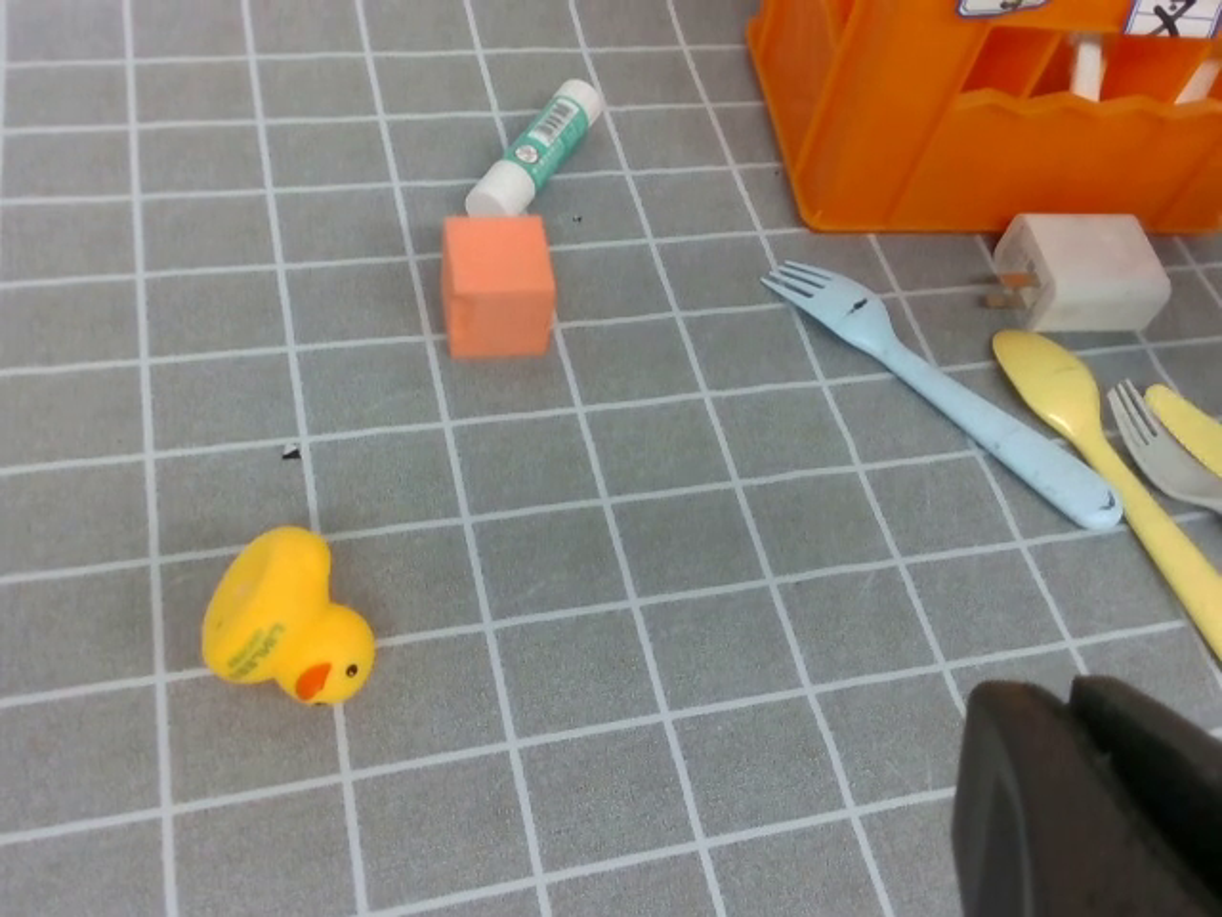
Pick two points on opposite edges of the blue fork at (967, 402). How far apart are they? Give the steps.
Physical size ≈ 16.4 cm
Edges: (785, 263), (1120, 519)
Size in pixels = √((1120 − 785)² + (519 − 263)²) = 422 px
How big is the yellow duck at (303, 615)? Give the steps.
Physical size ≈ 4.7 cm
Edges: (217, 591), (373, 635)
Size in pixels = √((373 − 217)² + (635 − 591)²) = 162 px
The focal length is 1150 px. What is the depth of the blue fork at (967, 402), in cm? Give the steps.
Distance = focal length × physical size / size in pixels = 1150 × 16.4 / 422 = 44.7 cm
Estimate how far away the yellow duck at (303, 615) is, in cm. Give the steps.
Distance = focal length × physical size / size in pixels = 1150 × 4.7 / 162 = 33.4 cm
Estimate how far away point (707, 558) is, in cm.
39.9
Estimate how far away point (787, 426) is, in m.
0.436
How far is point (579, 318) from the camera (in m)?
0.451
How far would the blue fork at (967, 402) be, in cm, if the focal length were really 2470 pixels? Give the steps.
Distance = focal length × physical size / size in pixels = 2470 × 16.4 / 422 = 96.0 cm
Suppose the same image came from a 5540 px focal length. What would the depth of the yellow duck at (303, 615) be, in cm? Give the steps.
Distance = focal length × physical size / size in pixels = 5540 × 4.7 / 162 = 160.7 cm
